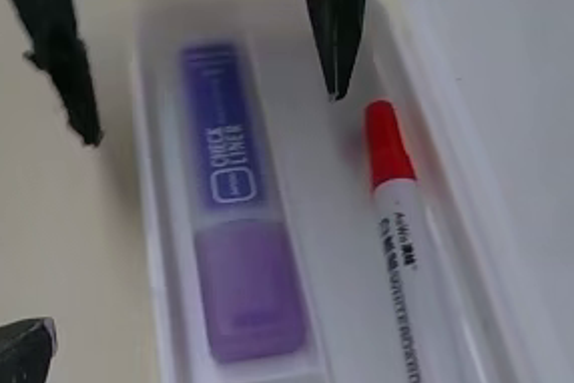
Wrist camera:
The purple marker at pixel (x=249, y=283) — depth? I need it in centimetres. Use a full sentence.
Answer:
The camera is separated from the purple marker at pixel (x=249, y=283) by 20.5 centimetres.
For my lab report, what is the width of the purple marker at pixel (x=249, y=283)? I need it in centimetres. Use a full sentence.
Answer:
Width-wise, the purple marker at pixel (x=249, y=283) comes in at 2.3 centimetres.
